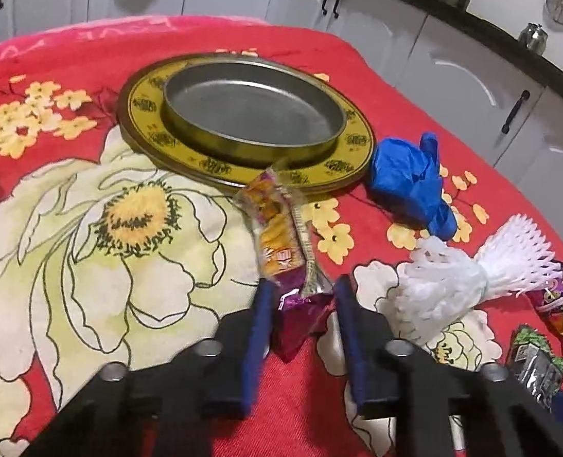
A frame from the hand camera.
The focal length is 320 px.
1. camera to the round metal tin @ (248, 144) longer than camera to the orange-and-purple snack wrapper @ (280, 236)?
yes
2. What is the distance between the camera and the spot at (76, 328) (millimetres)? No need to be exact. Leave out the unit.
95
3. How far does the spot at (110, 52) lie from the point of view of this shot (millimetres)? No need to be exact. Leave out the unit.
253
4. What's the camera's distance to the spot at (540, 224) (millimetres)? No need to be exact. Leave out the unit.
250
5. Does the yellow-rimmed plate @ (146, 103) fall at a range of less than 100 mm from the camera?
no
6. How far is the spot at (315, 52) from where the picture was taken (millimetres)? No need to be exact. Leave out the unit.
351
7. Would you say the spot at (221, 50) is behind the spot at (34, 277), depth-wise, from the camera's view?
yes
8. How far is the spot at (192, 293) from me, looking through this camera (millimetres)? No need to be exact. Leave out the unit.
122
